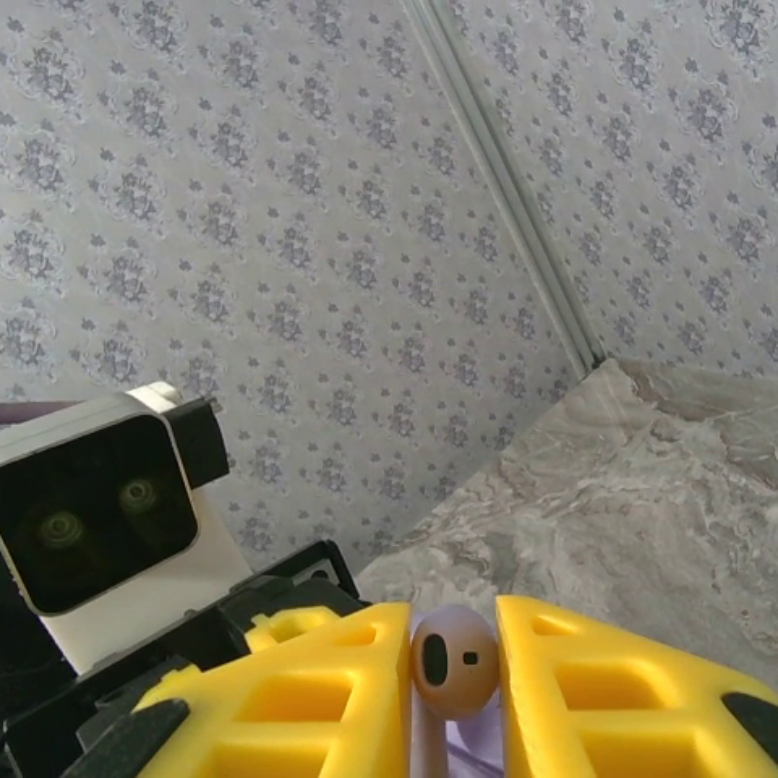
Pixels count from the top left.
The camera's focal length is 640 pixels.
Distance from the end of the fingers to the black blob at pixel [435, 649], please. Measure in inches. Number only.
0.3

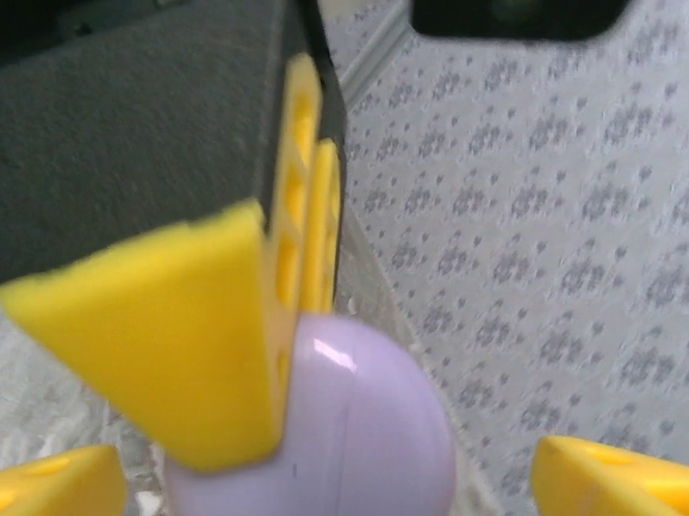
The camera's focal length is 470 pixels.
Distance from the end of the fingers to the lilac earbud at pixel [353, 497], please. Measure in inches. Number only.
0.9

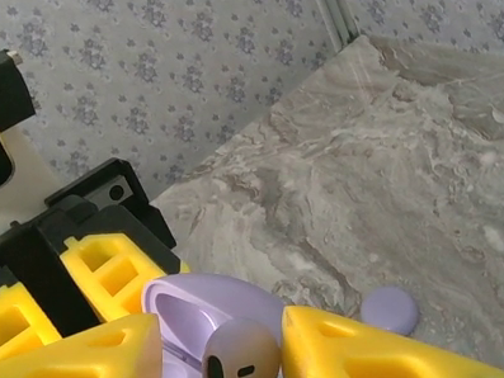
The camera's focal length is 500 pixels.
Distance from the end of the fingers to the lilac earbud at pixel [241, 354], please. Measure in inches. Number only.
0.3

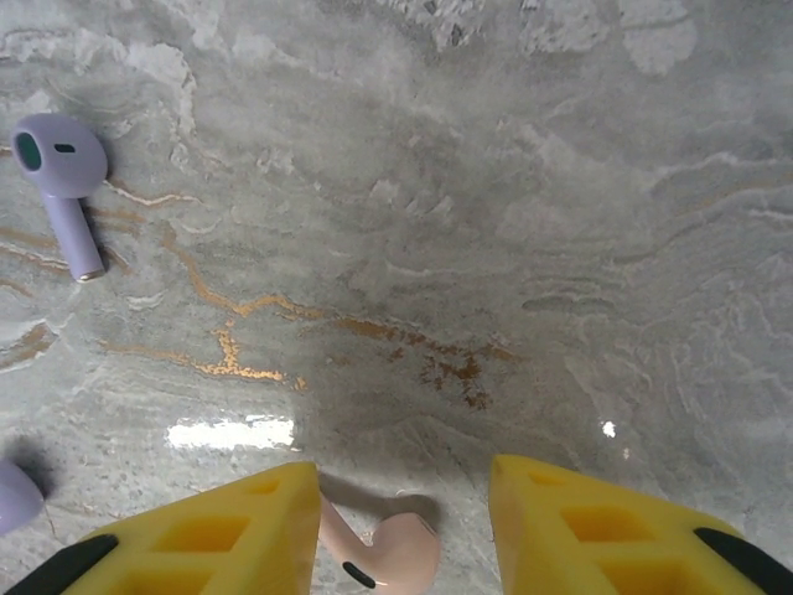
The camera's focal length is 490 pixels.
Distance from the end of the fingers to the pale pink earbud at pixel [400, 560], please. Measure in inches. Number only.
0.9

